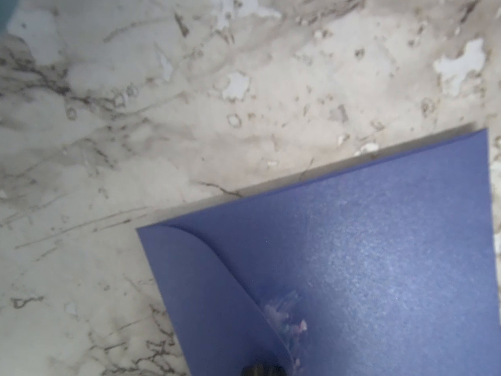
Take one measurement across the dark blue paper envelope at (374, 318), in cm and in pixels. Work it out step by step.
True size ≈ 11.0 cm
Edges: (190, 370), (496, 284)
Size in the image = √((496 - 190)² + (370 - 284)²) = 318 px
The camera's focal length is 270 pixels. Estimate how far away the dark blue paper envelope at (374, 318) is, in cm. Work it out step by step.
Depth = focal length × true size / size in the image = 270 × 11.0 / 318 = 9.3 cm
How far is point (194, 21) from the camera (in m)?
0.078
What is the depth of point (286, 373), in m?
0.093
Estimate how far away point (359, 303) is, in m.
0.091
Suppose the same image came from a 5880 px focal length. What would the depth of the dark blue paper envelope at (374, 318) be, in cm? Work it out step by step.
Depth = focal length × true size / size in the image = 5880 × 11.0 / 318 = 203.4 cm
